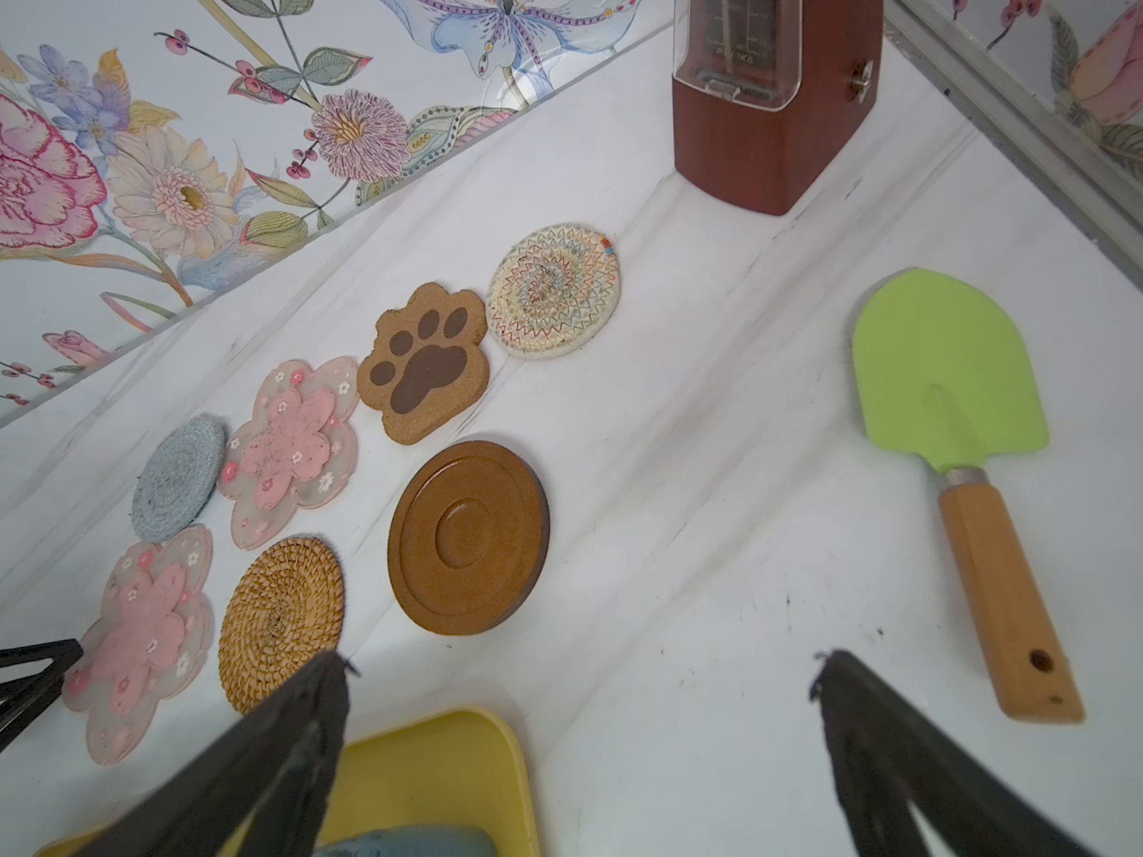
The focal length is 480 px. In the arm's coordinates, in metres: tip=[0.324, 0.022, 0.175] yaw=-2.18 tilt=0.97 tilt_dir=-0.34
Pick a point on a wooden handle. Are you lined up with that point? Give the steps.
Wooden handle: at (1009, 598)
Spot straight below the gripper: (694, 661)
Offset right in the picture ≈ 0.121 m
Offset up in the picture ≈ 0.019 m
Picture right, in the arm's axes = (cos(yaw), sin(yaw)) = (cos(-2.18), sin(-2.18)) = (-0.572, -0.820)
Picture up, in the arm's axes = (-sin(yaw), cos(yaw)) = (0.820, -0.572)
Move = offset right × picture right + offset up × picture up = 0.121 × (-0.572, -0.820) + 0.019 × (0.820, -0.572) = (-0.054, -0.110) m
Target = tip + move = (0.324, 0.022) + (-0.054, -0.110) = (0.270, -0.088) m
Distance to move = √((-0.054)² + (-0.110)²) = 0.123 m
Lined up (within 0.02 m)? 0.123 ≥ 0.02, so no
